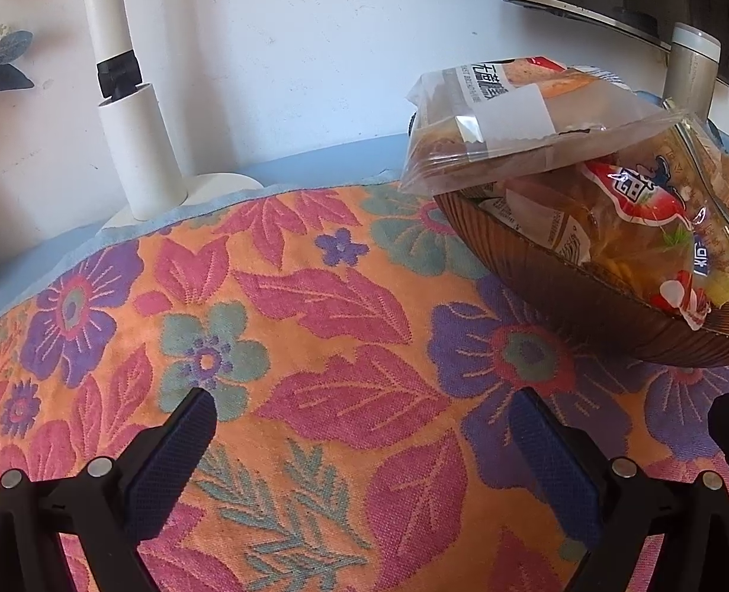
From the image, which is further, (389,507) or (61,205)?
(61,205)

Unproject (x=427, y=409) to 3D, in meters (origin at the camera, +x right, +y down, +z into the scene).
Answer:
(0.026, 0.047, 0.144)

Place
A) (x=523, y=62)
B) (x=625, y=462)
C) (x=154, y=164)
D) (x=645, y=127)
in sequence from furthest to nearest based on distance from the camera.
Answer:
(x=154, y=164)
(x=523, y=62)
(x=645, y=127)
(x=625, y=462)

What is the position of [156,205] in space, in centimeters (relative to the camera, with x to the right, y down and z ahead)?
(-16.3, -7.0, 24.6)

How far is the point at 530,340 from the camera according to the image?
164mm

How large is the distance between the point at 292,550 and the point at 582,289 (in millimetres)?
131

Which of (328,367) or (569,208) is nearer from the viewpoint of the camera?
(569,208)

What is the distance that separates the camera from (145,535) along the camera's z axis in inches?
2.27

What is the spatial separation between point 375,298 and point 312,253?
1.92 inches

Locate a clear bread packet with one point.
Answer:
(509, 131)

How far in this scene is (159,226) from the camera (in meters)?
0.215

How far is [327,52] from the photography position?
28.9cm

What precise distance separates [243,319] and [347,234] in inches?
3.26

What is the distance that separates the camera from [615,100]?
0.087m

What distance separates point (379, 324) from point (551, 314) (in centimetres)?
8.2

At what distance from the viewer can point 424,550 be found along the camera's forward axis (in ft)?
0.340

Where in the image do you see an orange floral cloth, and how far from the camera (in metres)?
[302,314], 0.184 metres

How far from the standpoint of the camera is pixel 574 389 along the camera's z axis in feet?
0.467

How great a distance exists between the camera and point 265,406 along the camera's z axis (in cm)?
14.8
